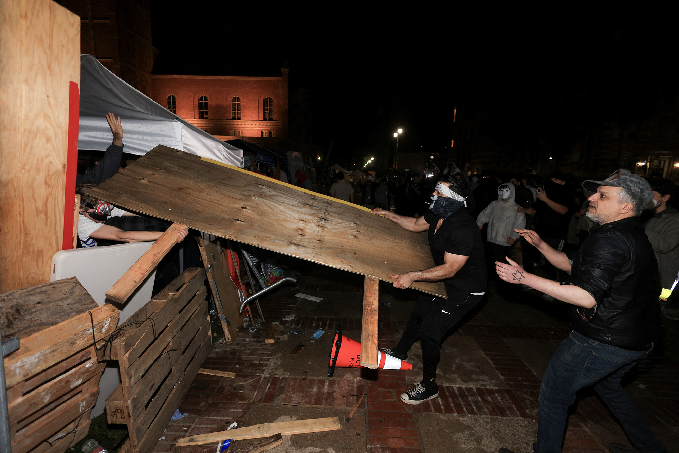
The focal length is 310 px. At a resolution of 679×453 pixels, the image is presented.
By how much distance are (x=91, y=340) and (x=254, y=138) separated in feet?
111

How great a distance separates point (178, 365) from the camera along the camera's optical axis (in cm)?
284

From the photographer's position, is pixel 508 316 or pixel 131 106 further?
pixel 508 316

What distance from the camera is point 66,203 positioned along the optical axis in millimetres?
2461

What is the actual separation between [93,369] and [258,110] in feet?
127

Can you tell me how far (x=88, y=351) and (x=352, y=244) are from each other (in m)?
2.02

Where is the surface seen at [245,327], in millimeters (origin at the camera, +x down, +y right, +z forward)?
(1410, -1311, 4324)

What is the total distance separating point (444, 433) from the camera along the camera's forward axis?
2711 mm

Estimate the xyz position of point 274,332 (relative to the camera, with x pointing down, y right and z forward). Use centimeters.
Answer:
(146, -89, 427)

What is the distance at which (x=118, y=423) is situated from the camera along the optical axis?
2064mm

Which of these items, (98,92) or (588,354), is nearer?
(588,354)

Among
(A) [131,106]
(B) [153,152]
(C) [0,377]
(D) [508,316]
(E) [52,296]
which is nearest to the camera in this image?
(C) [0,377]

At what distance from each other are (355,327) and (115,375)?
9.25 feet

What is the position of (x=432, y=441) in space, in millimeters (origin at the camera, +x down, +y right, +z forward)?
(1809, 780, 2619)

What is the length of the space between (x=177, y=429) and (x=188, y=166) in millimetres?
2345

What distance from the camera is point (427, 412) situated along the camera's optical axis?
2939 mm

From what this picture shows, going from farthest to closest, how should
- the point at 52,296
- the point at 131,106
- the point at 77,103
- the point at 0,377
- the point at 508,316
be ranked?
the point at 508,316, the point at 131,106, the point at 77,103, the point at 52,296, the point at 0,377

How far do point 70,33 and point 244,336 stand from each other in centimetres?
353

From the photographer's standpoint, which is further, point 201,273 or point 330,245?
point 201,273

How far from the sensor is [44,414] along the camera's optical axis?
1925 mm

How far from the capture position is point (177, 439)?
2.54 metres

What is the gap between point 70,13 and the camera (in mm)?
2320

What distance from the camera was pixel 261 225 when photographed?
8.25 feet
